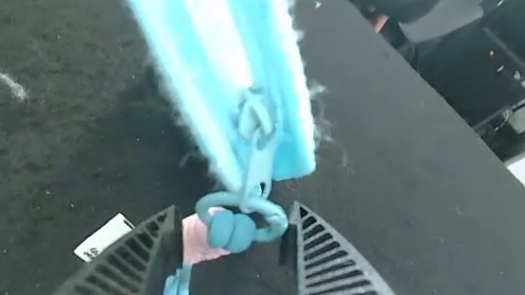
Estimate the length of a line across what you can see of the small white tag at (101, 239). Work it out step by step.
Actual size ≈ 3.0 cm
Endpoints: (79, 257), (127, 219)
Size in the image = √((127 − 79)² + (257 − 219)²) = 61 px
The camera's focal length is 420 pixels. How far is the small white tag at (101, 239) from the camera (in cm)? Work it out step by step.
Depth = focal length × actual size ÷ size in the image = 420 × 3.0 ÷ 61 = 20.7 cm
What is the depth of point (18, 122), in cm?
22.9
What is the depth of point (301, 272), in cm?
10.2
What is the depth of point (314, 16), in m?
0.381
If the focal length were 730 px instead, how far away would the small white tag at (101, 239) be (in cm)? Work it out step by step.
Depth = focal length × actual size ÷ size in the image = 730 × 3.0 ÷ 61 = 35.9 cm
